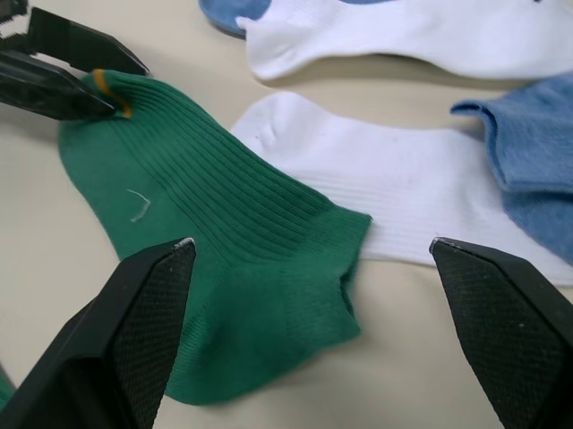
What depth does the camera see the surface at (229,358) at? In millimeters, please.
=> 119 millimeters.
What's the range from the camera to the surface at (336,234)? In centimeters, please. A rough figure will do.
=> 14 centimeters.
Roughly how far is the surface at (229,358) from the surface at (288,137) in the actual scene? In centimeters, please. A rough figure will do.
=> 11 centimeters.
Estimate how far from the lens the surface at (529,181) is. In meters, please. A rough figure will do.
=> 0.13 meters.
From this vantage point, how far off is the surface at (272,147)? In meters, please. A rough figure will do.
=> 0.17 meters.
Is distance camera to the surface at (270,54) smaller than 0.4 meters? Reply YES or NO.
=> YES.
